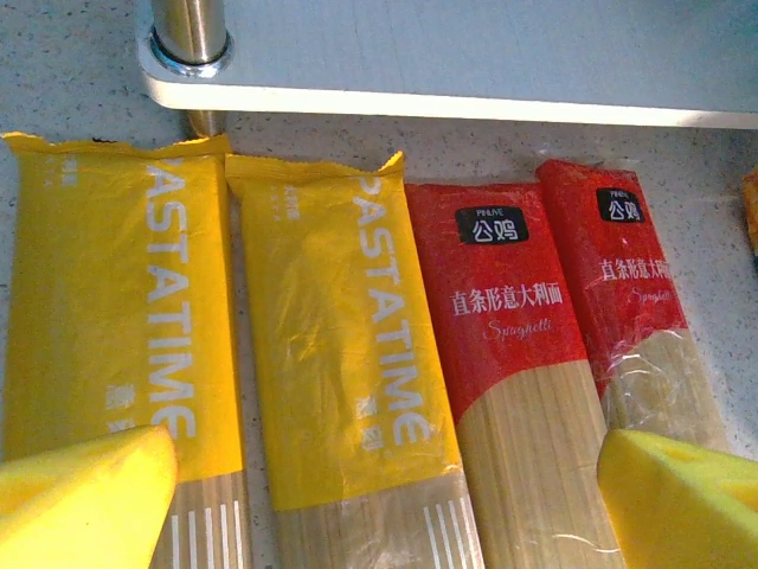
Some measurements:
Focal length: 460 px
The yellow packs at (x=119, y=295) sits 13.7 centimetres from the gripper's fingertips.
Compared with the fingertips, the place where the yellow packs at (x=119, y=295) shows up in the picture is higher.
